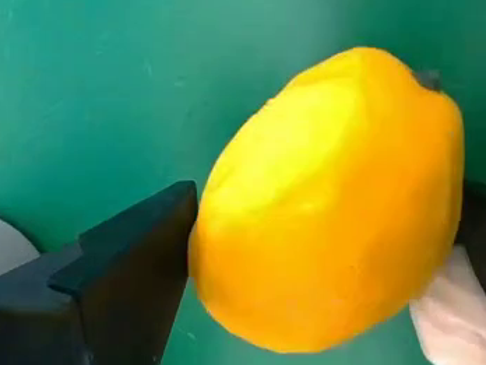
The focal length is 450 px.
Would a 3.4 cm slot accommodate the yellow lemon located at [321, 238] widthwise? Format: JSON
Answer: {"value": false}
